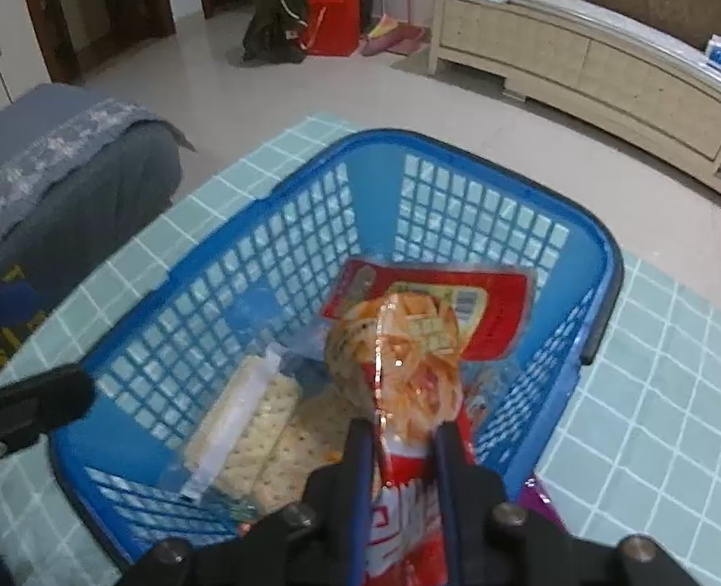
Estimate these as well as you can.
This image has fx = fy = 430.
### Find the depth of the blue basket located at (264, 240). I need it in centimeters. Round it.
23 centimeters

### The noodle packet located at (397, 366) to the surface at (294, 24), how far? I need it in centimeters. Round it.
178 centimeters

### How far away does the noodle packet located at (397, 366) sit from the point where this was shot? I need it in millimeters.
129 millimeters

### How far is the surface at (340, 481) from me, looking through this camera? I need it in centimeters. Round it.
9 centimeters

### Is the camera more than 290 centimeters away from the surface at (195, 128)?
no

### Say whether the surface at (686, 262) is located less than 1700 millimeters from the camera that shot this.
yes

